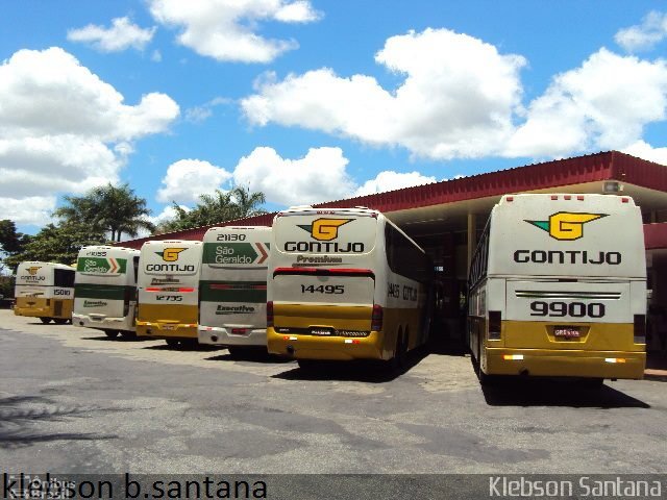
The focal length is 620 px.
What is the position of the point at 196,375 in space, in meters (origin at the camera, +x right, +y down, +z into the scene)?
(-2.83, 2.59, 12.73)

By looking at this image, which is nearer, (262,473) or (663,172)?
(262,473)

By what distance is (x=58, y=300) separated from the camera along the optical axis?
32.6m

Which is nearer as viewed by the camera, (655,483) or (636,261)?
(655,483)

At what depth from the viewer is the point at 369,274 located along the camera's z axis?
12039 mm

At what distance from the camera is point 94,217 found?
53.1 metres

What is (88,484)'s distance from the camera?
5078 mm

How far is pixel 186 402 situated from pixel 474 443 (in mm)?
4394

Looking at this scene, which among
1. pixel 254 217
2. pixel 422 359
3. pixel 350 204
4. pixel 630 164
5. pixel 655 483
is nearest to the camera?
pixel 655 483

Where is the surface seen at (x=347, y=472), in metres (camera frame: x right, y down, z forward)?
(0.13, 1.99, 5.54)

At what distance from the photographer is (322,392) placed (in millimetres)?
10727

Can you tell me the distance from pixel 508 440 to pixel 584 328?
3233 mm

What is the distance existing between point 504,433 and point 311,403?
3.14 meters

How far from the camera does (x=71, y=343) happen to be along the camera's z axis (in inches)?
811

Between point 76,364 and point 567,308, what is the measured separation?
10.6m

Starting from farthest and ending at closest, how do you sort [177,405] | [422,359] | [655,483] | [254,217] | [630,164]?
[254,217]
[422,359]
[630,164]
[177,405]
[655,483]

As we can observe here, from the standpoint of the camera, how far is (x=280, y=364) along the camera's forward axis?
15578 mm

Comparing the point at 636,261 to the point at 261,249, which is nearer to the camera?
the point at 636,261

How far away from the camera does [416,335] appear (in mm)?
17203

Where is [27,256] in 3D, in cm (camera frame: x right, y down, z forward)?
(-2858, 63, 5769)

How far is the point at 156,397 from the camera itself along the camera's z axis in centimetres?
960

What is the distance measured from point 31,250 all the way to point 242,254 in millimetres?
47408

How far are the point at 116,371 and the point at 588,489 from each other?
10.3 meters
